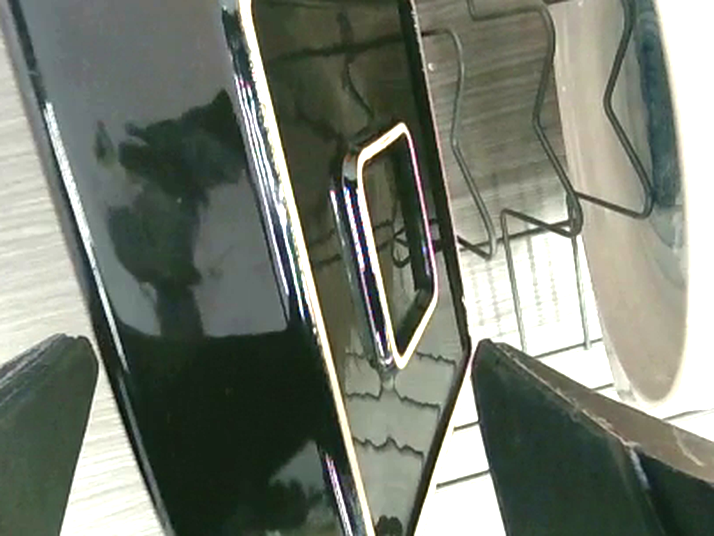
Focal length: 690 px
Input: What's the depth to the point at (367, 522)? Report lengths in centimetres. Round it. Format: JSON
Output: {"estimate_cm": 15}
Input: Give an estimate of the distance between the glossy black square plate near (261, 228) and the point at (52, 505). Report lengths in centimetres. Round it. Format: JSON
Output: {"estimate_cm": 6}
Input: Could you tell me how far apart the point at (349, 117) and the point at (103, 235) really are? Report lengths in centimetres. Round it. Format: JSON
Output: {"estimate_cm": 8}
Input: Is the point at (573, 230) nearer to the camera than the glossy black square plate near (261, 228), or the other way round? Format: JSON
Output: {"estimate": "glossy black square plate near (261, 228)"}
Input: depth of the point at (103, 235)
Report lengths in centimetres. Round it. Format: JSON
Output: {"estimate_cm": 11}
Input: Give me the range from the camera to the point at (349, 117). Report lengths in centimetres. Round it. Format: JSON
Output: {"estimate_cm": 17}
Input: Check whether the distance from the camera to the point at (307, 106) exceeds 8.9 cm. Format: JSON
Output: {"estimate": true}
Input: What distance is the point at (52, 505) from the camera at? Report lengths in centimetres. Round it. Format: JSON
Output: {"estimate_cm": 12}
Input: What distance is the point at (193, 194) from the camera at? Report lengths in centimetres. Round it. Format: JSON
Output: {"estimate_cm": 11}
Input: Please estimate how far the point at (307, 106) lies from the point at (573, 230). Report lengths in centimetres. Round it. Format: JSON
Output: {"estimate_cm": 22}
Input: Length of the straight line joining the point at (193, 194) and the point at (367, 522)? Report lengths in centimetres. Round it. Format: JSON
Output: {"estimate_cm": 8}
